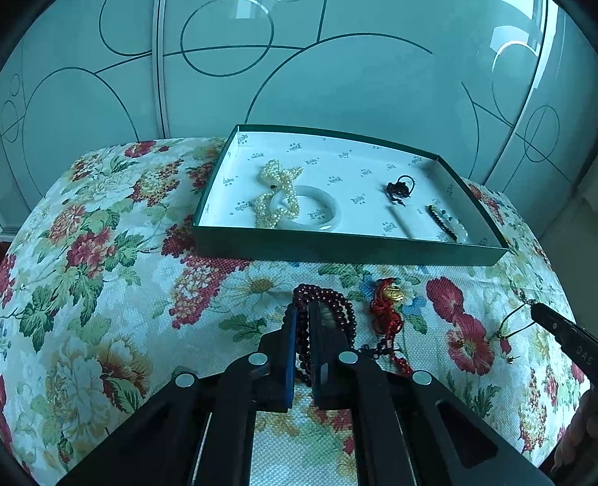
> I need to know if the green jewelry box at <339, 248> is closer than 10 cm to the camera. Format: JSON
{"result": false}
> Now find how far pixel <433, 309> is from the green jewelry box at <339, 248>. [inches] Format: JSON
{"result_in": 3.9}
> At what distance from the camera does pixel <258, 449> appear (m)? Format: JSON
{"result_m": 0.096}
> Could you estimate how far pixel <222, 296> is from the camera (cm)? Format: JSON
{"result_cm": 16.3}
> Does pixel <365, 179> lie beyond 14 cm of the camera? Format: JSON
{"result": true}
